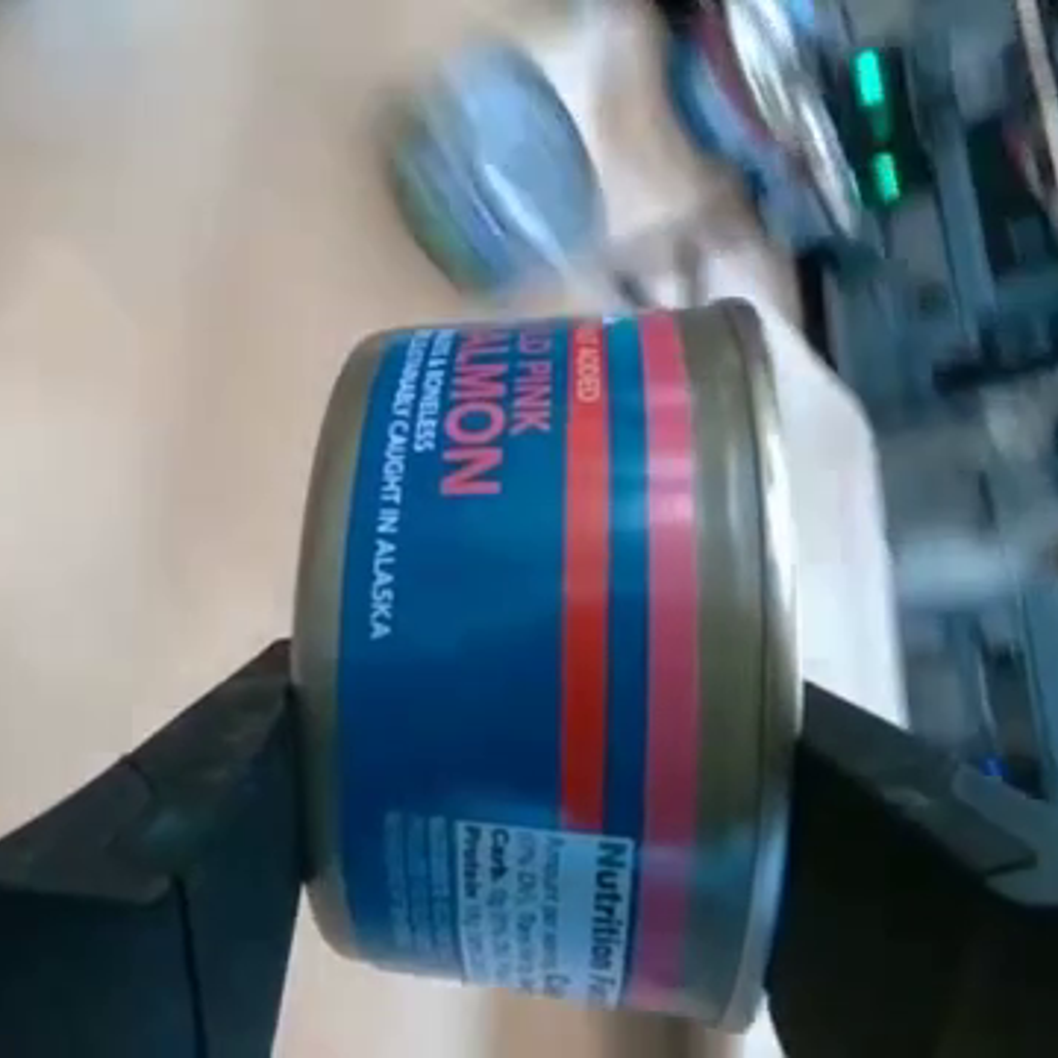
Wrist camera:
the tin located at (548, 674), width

4.3 cm

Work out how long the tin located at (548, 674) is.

6.8 cm

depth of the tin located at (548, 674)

8.1 cm

